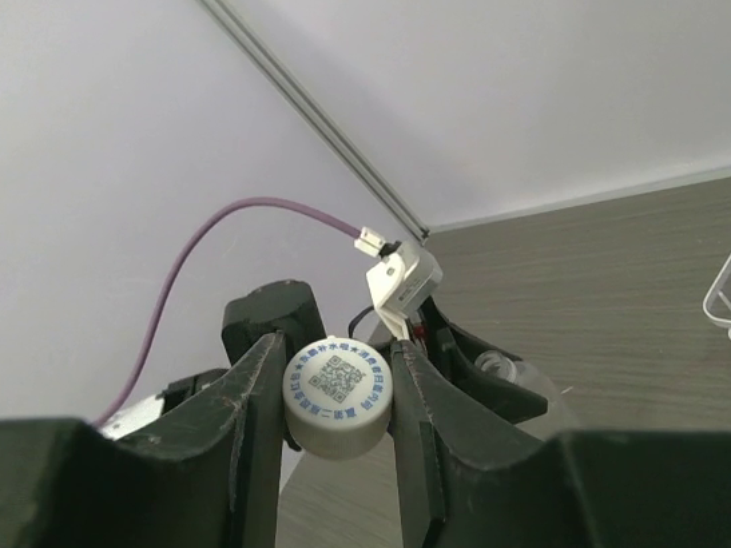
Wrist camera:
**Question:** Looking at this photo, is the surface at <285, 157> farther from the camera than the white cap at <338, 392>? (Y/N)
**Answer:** Y

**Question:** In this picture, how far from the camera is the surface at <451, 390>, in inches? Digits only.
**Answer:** 4.1

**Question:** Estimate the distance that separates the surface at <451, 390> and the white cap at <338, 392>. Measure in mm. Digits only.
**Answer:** 34

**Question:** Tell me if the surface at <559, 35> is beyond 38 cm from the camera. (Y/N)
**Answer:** Y

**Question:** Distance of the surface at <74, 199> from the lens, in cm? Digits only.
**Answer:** 76.1

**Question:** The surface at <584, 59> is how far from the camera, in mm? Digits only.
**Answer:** 679

